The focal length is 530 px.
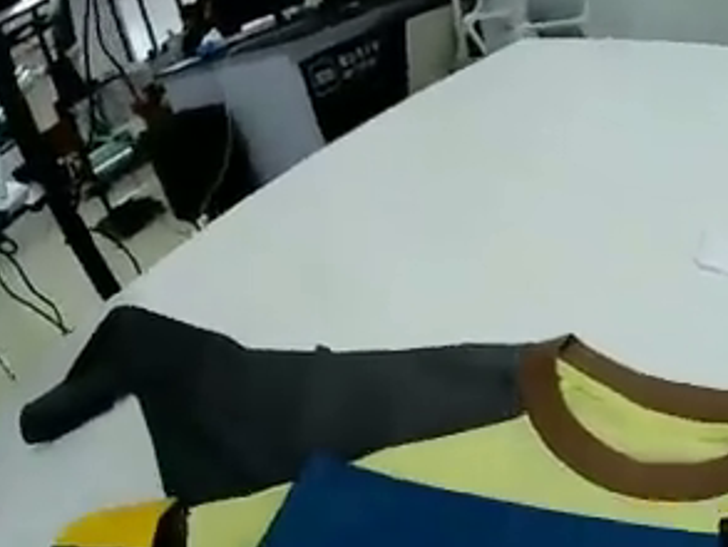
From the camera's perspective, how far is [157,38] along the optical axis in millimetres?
4983

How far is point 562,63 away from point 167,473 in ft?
2.392

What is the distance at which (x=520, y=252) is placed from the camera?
1.123 ft

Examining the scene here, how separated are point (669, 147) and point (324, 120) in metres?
1.730

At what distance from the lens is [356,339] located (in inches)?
12.51

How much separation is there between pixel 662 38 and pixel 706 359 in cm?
235.6

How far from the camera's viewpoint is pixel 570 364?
24.2 cm

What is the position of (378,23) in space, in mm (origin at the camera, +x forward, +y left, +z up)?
(2029, -37, 1050)

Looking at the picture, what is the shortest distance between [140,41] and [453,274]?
5.919m

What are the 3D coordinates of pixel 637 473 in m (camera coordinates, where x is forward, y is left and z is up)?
(0.185, -0.111, -0.084)

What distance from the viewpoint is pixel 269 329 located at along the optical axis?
35.4cm

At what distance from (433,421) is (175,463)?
0.484 feet

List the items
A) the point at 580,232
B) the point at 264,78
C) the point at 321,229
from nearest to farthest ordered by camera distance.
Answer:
1. the point at 580,232
2. the point at 321,229
3. the point at 264,78

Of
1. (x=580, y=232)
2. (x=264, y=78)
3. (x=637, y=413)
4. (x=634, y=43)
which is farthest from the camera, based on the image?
(x=264, y=78)

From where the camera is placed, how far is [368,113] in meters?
2.138

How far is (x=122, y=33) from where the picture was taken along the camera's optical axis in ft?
16.482

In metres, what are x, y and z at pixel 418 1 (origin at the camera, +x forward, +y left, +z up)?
(2.117, -0.212, 1.222)

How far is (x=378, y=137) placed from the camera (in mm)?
608

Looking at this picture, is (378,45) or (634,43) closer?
(634,43)

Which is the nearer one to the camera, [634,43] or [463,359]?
[463,359]

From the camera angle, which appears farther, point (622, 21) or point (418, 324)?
point (622, 21)

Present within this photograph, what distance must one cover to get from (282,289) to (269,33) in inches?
83.01

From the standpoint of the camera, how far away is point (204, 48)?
2.324m
